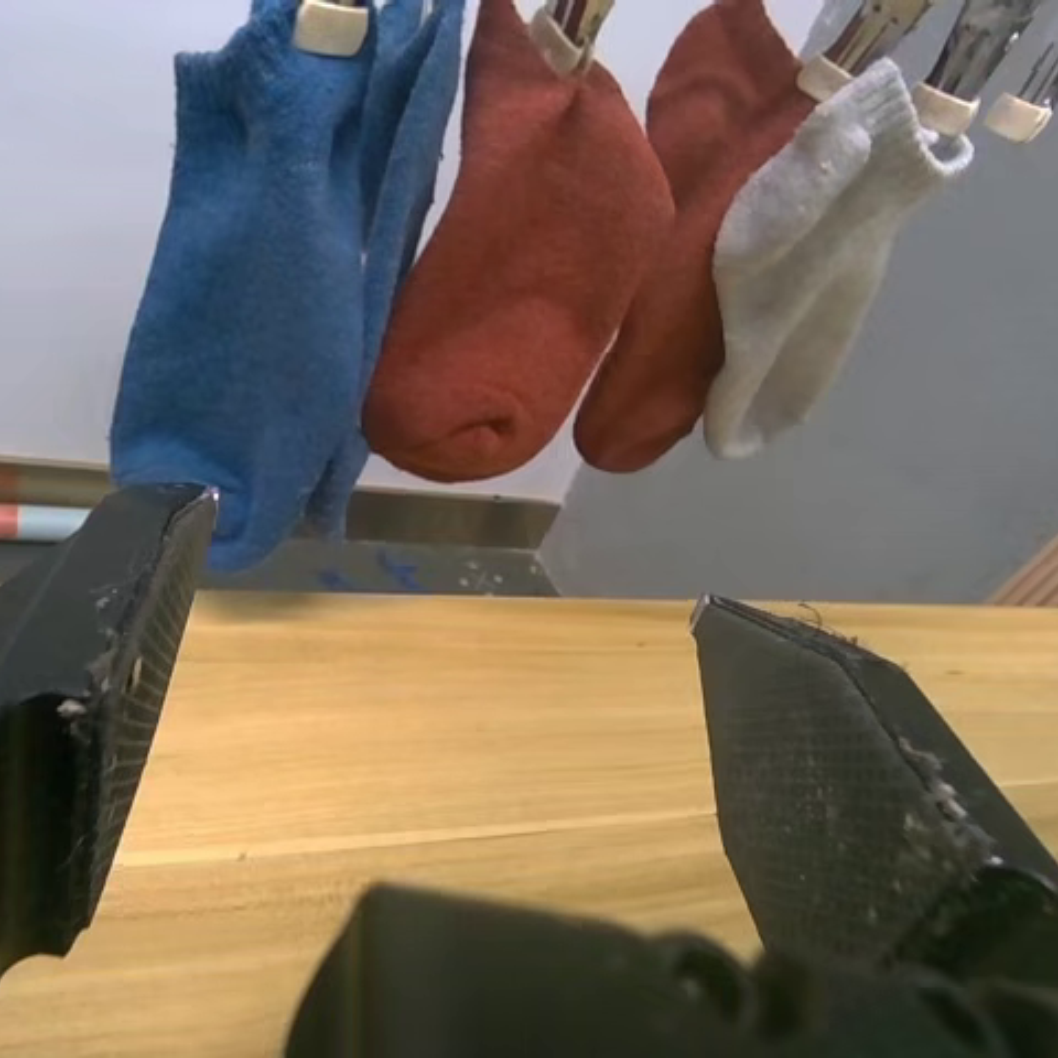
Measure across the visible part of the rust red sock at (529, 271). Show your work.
Actual size ~ 14.0 cm
Endpoints: (470, 479), (589, 68)
Size in pixels = sqrt((589 - 470)**2 + (479 - 68)**2) = 428 px
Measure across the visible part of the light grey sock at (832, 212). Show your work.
Actual size ~ 13.6 cm
Endpoints: (705, 416), (908, 93)
Size in pixels = sqrt((908 - 705)**2 + (416 - 93)**2) = 381 px
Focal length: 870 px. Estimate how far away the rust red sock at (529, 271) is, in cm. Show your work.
Distance from the camera = focal length * actual size / size in pixels = 870 * 14.0 / 428 = 28.5 cm
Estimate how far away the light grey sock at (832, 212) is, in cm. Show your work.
Distance from the camera = focal length * actual size / size in pixels = 870 * 13.6 / 381 = 31.1 cm
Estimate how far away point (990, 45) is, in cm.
27.2
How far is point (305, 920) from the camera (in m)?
0.260
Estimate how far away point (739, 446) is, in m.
0.382
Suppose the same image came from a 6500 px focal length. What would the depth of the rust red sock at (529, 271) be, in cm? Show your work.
Distance from the camera = focal length * actual size / size in pixels = 6500 * 14.0 / 428 = 212.6 cm
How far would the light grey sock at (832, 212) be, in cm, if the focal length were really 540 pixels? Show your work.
Distance from the camera = focal length * actual size / size in pixels = 540 * 13.6 / 381 = 19.3 cm
